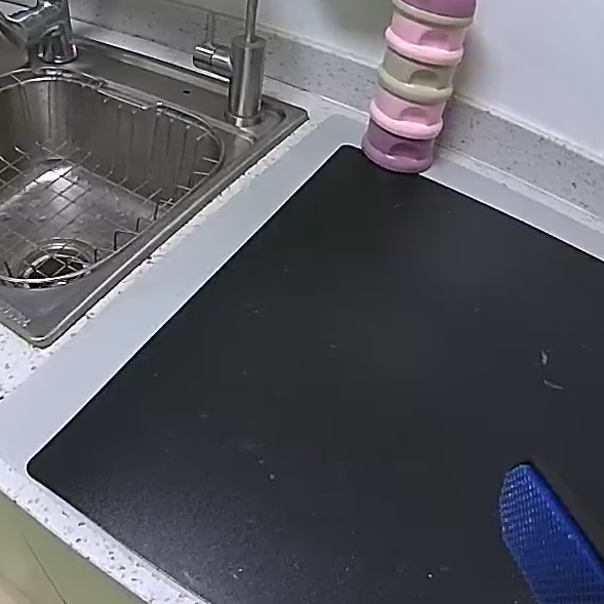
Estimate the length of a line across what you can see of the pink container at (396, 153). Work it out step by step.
Physical size ≈ 7.4 cm
Edge pixels: (362, 140), (433, 161)
Size in pixels = √((433 − 362)² + (161 − 140)²) = 74 px
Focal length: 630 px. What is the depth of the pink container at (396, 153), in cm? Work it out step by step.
Depth = focal length × physical size / size in pixels = 630 × 7.4 / 74 = 63.0 cm
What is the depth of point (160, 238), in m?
0.513
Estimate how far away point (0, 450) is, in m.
0.371
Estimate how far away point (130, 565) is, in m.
0.329
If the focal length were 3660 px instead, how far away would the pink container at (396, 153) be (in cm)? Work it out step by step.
Depth = focal length × physical size / size in pixels = 3660 × 7.4 / 74 = 366.0 cm
